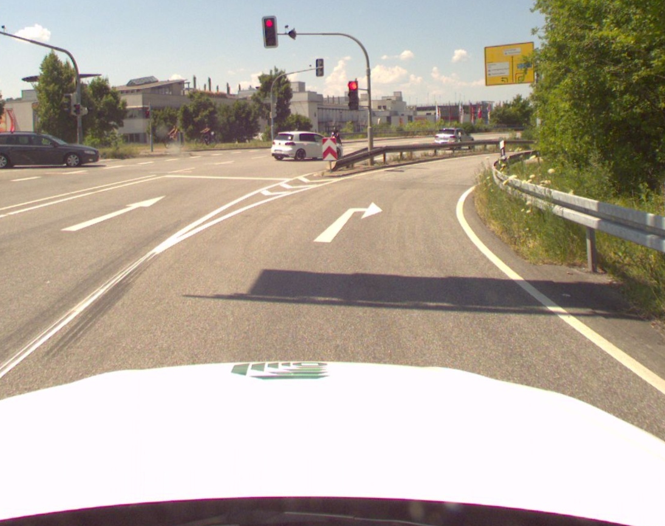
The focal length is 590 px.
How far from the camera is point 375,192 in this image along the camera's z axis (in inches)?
594

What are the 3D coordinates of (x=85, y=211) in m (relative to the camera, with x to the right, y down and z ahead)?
(-4.62, -0.91, 10.60)

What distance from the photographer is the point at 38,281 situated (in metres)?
5.83

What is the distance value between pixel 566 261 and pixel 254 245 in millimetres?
3872

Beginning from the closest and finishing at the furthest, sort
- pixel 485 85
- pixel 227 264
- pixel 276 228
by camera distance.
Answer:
pixel 227 264 → pixel 276 228 → pixel 485 85

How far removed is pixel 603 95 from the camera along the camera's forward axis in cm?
1338

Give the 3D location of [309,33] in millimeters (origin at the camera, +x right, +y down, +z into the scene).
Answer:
(-1043, -9786, 24397)

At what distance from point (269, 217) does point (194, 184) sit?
20.1 feet

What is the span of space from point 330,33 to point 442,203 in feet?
45.6

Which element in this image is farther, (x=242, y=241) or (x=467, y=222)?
(x=467, y=222)

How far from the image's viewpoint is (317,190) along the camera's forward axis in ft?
50.7

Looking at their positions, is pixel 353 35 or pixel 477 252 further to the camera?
pixel 353 35

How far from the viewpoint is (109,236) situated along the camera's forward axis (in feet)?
27.0

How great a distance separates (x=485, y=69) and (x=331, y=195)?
42.6 metres

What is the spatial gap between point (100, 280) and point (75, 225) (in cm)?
372

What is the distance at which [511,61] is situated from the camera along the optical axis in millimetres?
50796

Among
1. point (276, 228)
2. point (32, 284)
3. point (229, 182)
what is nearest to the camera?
point (32, 284)

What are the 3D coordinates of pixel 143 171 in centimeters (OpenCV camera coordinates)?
(-697, -322, 2076)

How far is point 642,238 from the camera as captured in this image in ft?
18.9

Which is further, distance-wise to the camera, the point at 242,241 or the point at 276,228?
the point at 276,228

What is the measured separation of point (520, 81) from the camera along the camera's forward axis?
166 ft

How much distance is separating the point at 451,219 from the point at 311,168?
13.4 metres

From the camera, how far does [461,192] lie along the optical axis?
15467 mm
